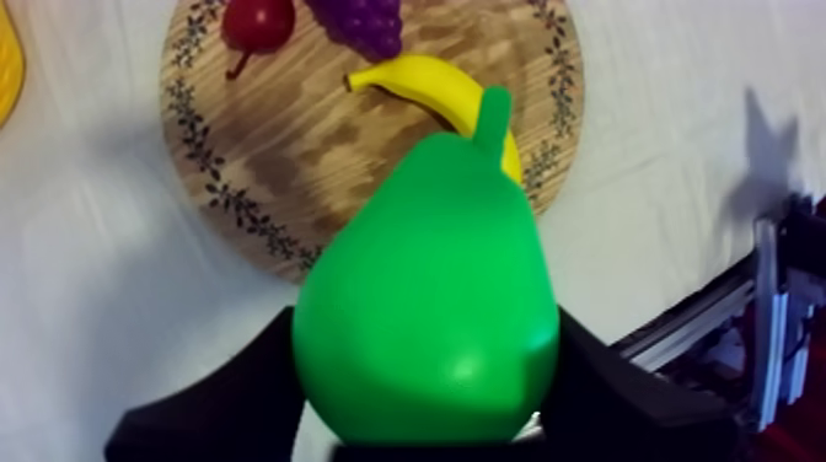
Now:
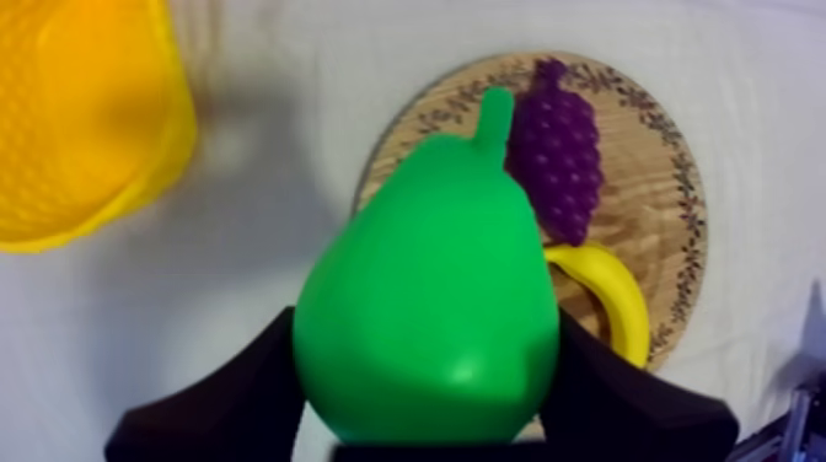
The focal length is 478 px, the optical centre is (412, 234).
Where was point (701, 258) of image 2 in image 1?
[574, 60]
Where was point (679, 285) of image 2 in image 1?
[553, 94]
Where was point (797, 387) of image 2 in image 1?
[757, 217]
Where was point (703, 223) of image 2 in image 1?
[566, 19]
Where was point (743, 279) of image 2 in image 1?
[644, 86]
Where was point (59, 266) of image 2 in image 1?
out of view
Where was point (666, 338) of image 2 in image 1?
[555, 158]
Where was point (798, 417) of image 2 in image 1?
[768, 253]
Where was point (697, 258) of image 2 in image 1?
[569, 60]
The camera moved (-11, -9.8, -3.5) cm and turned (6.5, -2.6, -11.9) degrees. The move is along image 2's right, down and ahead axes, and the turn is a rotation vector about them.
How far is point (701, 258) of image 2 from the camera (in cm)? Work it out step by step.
Match in image 1: (574, 60)
Lens distortion: too large to triangulate
Estimated depth: about 41.4 cm
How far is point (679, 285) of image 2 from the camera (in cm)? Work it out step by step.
Match in image 1: (553, 94)
Lens distortion: too large to triangulate
Estimated depth: about 41.5 cm
